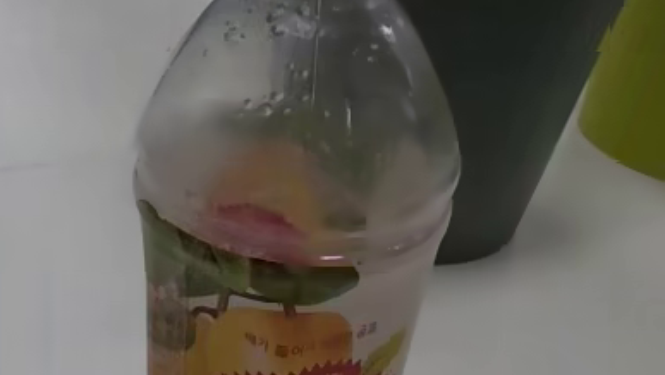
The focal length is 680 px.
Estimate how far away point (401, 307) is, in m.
0.141
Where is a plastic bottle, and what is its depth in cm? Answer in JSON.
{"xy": [294, 190], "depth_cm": 11.8}
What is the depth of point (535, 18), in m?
0.282
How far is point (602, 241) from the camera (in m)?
0.401
